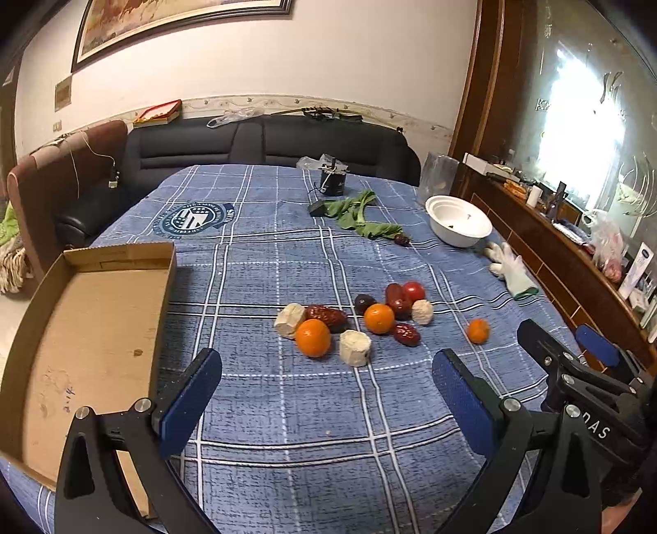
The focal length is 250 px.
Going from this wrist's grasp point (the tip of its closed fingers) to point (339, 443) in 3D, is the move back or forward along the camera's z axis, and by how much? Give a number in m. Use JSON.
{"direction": "forward", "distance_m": 0.037}

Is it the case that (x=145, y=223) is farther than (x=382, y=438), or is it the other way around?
(x=145, y=223)

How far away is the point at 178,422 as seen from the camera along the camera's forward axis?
0.063 metres

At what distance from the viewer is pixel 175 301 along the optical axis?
0.254 metres

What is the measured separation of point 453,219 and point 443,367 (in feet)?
1.623

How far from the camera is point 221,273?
0.996 ft

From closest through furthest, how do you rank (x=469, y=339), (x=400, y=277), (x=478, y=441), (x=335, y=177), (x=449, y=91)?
(x=478, y=441), (x=469, y=339), (x=400, y=277), (x=335, y=177), (x=449, y=91)

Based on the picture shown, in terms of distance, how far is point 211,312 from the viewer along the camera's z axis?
254mm

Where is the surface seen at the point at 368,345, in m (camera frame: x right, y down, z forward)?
(0.039, 0.064, 0.228)

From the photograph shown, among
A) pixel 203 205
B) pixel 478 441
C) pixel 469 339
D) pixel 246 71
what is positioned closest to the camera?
pixel 478 441

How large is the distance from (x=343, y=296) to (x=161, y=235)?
308 millimetres

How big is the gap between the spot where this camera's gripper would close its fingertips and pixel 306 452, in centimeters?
10.5

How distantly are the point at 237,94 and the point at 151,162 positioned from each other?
25.98 inches

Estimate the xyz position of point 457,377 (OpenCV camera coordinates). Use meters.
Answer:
(0.049, 0.038, 0.081)

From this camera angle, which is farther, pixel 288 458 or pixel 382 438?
pixel 382 438

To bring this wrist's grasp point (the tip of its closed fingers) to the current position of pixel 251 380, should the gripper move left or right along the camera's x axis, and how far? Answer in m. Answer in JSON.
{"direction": "left", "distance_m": 0.066}

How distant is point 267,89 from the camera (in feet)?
3.884

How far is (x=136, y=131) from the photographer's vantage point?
3.426 feet

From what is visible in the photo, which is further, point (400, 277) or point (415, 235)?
point (415, 235)

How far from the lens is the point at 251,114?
114.5 centimetres

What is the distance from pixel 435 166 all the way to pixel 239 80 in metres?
1.362

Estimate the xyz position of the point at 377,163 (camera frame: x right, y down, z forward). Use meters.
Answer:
(0.278, -0.628, 1.286)

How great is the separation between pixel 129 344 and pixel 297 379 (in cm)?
17.6

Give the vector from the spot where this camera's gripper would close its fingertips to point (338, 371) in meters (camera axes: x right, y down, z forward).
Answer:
(0.011, 0.055, 0.094)

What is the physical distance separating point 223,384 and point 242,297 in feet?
0.365

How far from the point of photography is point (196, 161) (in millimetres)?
1166

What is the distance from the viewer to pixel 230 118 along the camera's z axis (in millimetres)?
1118
